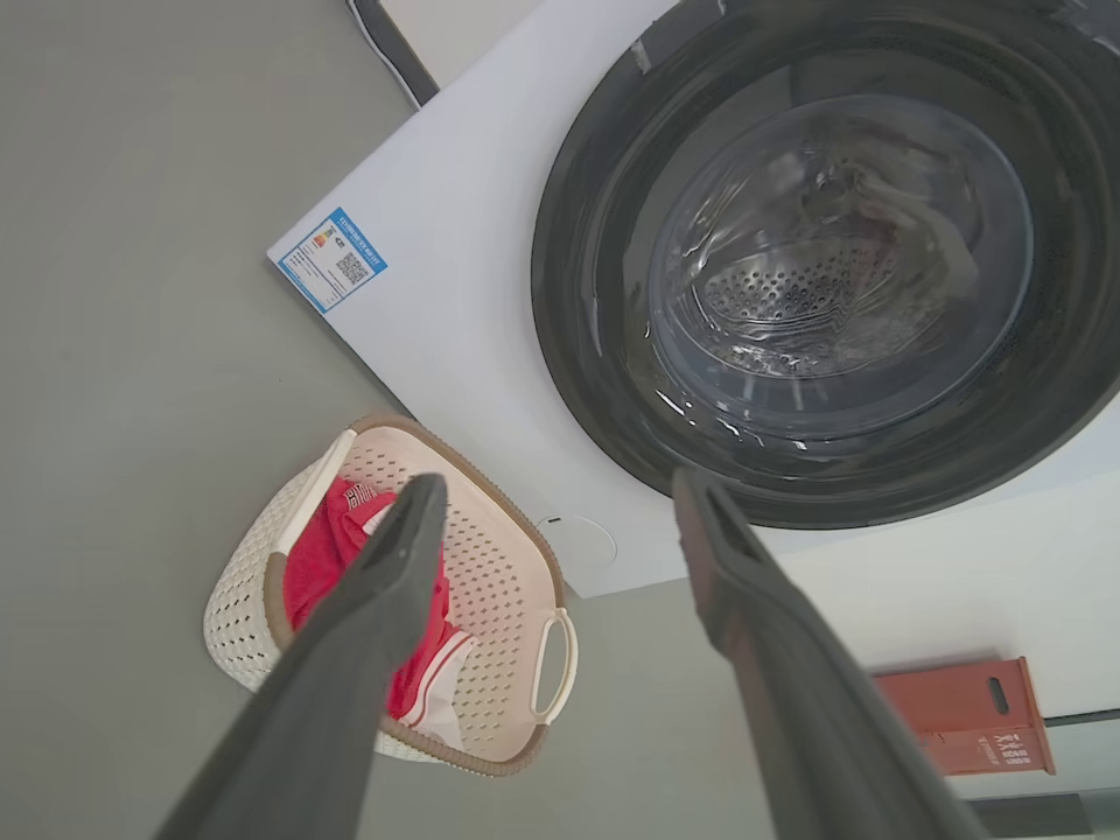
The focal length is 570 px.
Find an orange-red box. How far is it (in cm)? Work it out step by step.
Position in the image: (959, 713)
Endpoints: (956, 663), (971, 773)
Size in the image = √((971 - 956)² + (773 - 663)²) = 111 px
Real size ≈ 28.9 cm
Distance = focal length · real size / size in the image = 570 · 28.9 / 111 = 148.4 cm
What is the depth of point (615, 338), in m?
0.533
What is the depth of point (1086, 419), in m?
0.457
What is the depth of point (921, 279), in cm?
48.6
